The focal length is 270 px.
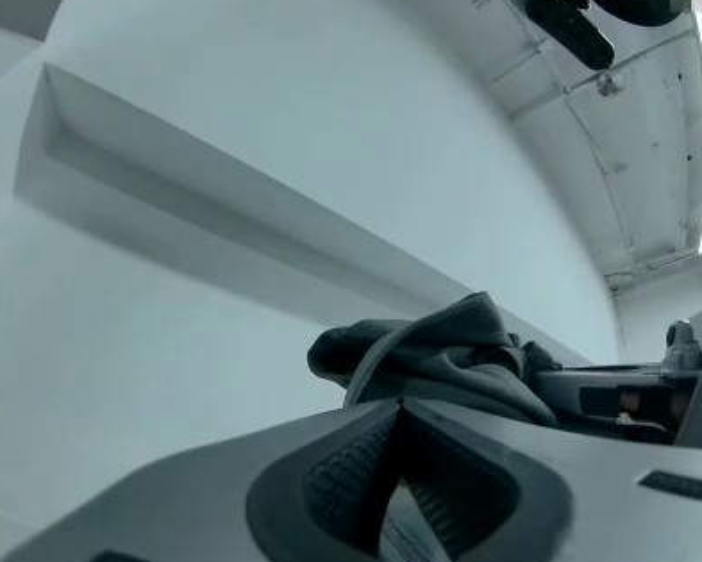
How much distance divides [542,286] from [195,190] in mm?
1206

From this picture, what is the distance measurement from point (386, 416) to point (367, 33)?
1020 millimetres

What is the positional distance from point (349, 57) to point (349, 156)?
1.143 feet

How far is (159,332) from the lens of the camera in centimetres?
39.3

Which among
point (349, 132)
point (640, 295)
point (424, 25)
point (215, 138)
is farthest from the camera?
point (640, 295)

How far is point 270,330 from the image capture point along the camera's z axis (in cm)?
49.6

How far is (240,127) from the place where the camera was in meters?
0.373

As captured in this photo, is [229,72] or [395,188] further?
[395,188]

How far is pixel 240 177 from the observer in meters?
0.401

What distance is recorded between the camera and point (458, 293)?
0.655 m

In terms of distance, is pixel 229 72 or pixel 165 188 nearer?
pixel 229 72

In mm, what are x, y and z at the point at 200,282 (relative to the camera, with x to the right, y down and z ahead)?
(-259, 4, 447)

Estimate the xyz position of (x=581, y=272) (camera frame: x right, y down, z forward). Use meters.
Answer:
(1.794, -0.060, 1.660)

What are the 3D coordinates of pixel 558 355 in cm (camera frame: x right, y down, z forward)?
(106.2, 40.6, 113.2)

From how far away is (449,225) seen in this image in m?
0.633

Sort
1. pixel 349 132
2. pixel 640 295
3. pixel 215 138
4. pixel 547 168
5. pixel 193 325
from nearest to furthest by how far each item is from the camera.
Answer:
pixel 215 138 → pixel 193 325 → pixel 349 132 → pixel 547 168 → pixel 640 295

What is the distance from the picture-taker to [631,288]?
2.891 metres

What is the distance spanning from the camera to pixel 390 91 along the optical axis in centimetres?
64.4

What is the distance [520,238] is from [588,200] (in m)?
1.923

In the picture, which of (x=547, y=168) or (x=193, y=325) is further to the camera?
(x=547, y=168)

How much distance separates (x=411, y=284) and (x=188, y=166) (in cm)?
52.8

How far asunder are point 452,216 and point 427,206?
0.329 feet

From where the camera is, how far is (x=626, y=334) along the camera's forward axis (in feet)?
9.381
